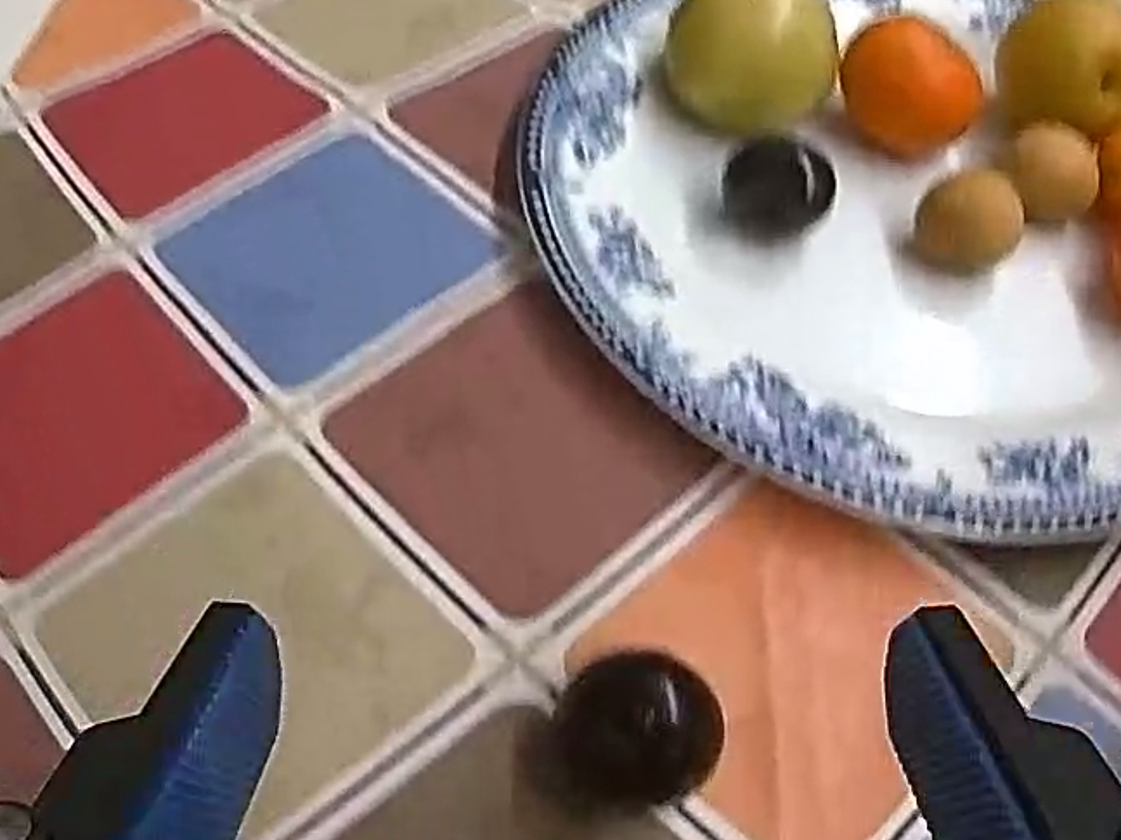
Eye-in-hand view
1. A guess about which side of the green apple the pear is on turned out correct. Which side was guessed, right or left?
right
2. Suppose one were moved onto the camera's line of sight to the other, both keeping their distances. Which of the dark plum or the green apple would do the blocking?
the dark plum
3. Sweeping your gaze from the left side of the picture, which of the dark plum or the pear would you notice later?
the pear
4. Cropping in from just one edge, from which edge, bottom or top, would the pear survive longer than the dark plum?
bottom
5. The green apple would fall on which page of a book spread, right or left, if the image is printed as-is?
right
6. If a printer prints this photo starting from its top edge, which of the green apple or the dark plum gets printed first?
the green apple
